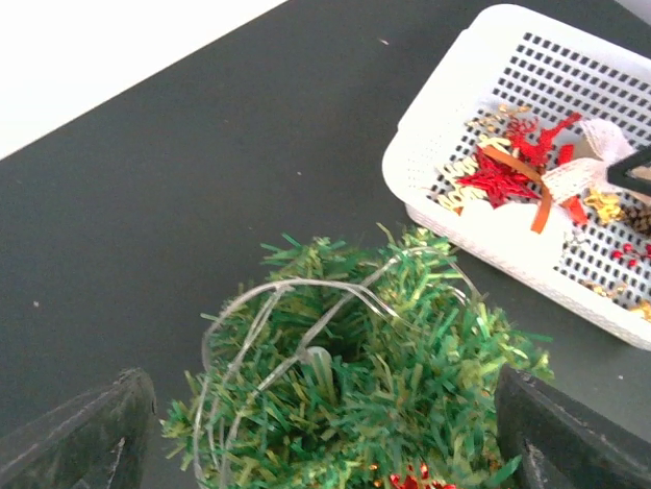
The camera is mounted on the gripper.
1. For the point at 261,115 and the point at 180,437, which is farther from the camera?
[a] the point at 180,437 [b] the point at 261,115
b
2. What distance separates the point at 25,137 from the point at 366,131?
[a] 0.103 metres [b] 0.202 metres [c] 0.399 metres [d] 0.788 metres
c
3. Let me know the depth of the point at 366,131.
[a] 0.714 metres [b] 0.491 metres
b
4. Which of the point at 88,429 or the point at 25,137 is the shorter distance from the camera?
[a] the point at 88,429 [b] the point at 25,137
a
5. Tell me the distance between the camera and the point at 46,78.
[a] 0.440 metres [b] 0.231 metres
a
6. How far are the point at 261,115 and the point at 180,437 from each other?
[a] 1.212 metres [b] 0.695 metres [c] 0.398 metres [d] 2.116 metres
c
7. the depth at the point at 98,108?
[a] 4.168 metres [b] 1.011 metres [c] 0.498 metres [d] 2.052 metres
c
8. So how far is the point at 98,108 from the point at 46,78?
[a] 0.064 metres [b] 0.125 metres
a
